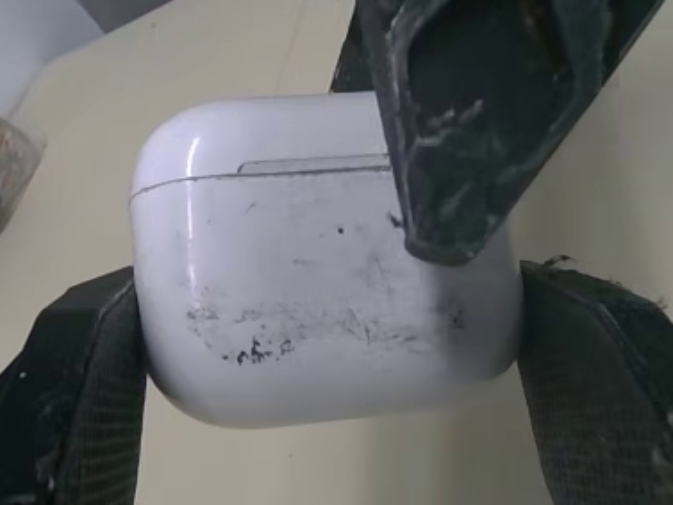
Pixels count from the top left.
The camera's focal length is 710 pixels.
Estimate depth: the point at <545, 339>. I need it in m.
0.090 metres

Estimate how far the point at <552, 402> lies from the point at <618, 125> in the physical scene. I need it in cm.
23.3 centimetres

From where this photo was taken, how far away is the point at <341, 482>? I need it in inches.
9.8 inches

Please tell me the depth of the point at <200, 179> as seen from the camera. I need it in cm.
8.5 centimetres

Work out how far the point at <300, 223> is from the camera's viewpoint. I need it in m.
0.084 metres

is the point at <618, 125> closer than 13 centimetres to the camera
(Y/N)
N

